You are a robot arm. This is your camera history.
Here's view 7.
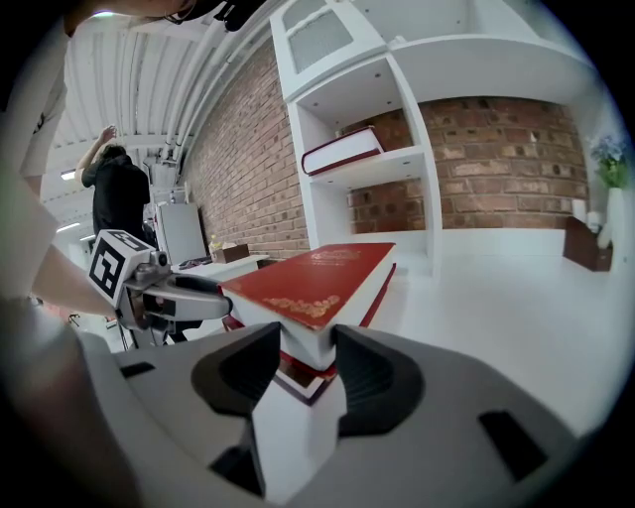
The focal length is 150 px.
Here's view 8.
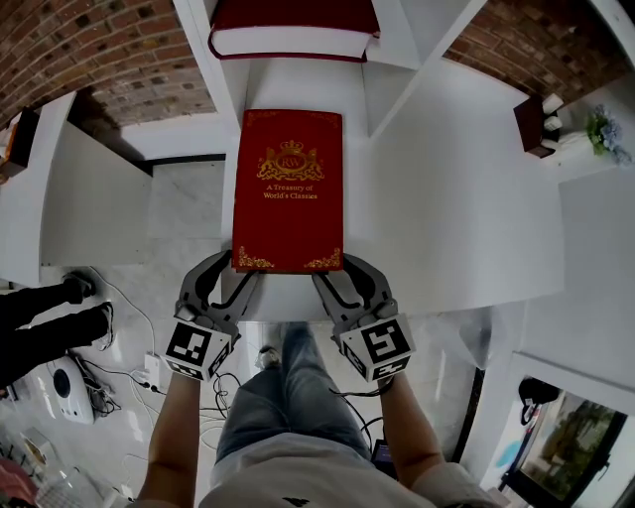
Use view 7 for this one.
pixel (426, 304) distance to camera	195 millimetres.
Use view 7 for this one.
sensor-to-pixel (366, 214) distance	568 millimetres.
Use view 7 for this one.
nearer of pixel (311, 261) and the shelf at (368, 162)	Pixel (311, 261).
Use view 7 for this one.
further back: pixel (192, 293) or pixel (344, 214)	Pixel (344, 214).
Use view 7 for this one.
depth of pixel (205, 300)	154 millimetres.
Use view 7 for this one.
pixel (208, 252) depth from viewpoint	1931 millimetres.
